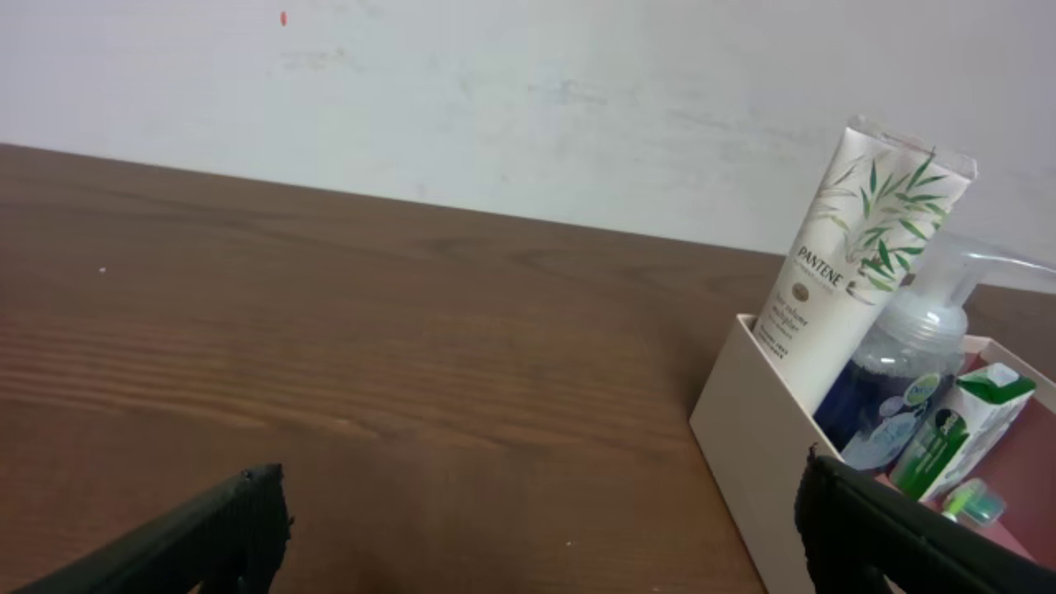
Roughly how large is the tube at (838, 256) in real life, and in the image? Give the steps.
Real size ≈ 12.4 cm
Edge pixels: (769, 358), (918, 140)
Size in the image = √((918 - 769)² + (358 - 140)²) = 264 px
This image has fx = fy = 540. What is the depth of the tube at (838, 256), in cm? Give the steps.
Depth = focal length · real size / size in the image = 540 · 12.4 / 264 = 25.4 cm
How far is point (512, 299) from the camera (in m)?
0.469
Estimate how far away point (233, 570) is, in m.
0.082
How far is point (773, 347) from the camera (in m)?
0.292
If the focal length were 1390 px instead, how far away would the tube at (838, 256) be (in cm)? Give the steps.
Depth = focal length · real size / size in the image = 1390 · 12.4 / 264 = 65.3 cm
